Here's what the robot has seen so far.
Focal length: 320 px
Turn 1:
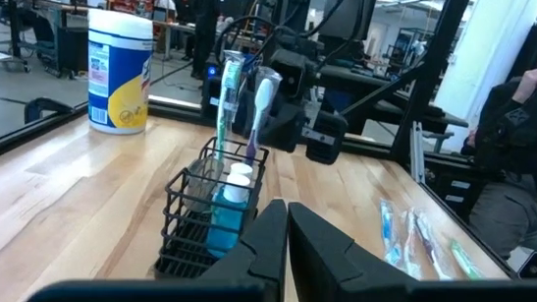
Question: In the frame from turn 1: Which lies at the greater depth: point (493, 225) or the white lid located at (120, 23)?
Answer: point (493, 225)

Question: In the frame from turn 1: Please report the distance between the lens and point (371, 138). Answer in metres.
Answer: 0.997 m

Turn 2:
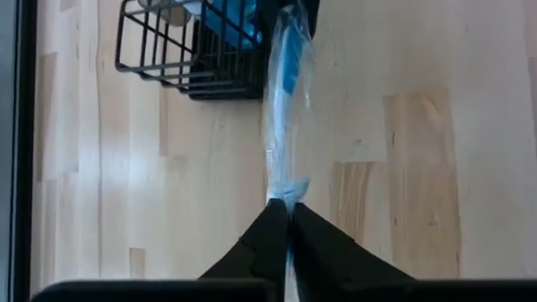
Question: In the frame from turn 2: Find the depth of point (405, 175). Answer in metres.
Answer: 0.278 m

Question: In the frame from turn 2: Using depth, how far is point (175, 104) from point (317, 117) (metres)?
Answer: 0.167 m

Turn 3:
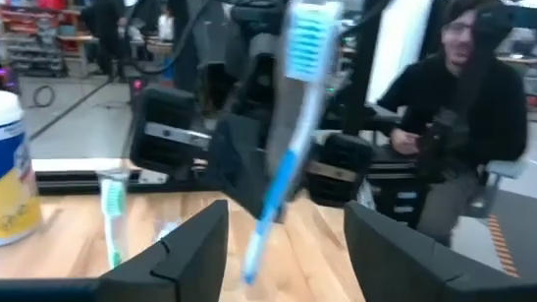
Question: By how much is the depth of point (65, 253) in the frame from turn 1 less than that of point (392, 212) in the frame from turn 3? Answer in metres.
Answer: 0.579 m

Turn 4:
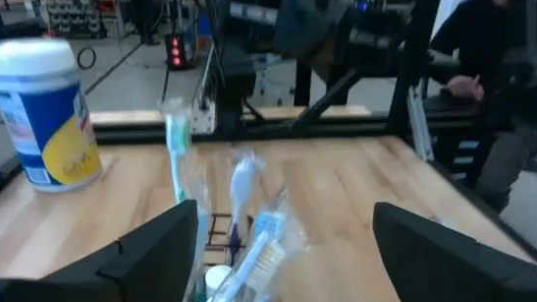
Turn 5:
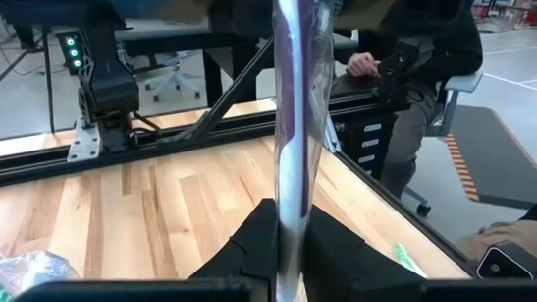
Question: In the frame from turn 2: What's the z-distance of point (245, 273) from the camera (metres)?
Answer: 0.060 m

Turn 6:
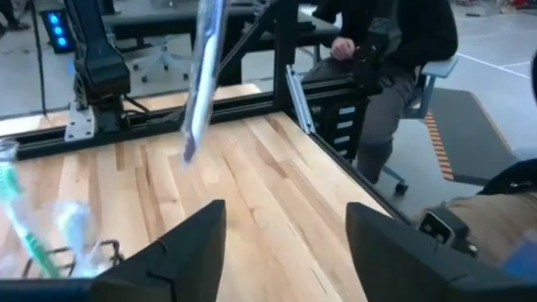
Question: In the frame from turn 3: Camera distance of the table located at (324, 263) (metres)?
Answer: 0.562 m

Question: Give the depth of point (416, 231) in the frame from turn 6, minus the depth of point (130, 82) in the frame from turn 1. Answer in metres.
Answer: -0.528 m

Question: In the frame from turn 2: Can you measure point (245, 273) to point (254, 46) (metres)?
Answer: 0.258 m

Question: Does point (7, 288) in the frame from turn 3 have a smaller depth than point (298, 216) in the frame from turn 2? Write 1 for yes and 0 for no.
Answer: 1

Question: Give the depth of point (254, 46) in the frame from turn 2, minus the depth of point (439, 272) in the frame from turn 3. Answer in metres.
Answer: 0.228 m

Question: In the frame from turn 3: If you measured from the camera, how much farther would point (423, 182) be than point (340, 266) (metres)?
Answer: 0.340 m

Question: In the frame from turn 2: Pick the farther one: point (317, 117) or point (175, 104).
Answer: point (175, 104)

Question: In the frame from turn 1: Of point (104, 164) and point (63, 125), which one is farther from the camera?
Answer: point (63, 125)

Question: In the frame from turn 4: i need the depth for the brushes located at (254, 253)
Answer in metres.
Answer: 0.155 m

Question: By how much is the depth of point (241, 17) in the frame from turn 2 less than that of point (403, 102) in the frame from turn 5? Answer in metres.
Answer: 0.583 m

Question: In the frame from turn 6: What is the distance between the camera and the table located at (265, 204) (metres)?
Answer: 0.521 m

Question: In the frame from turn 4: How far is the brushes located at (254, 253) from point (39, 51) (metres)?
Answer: 0.461 m

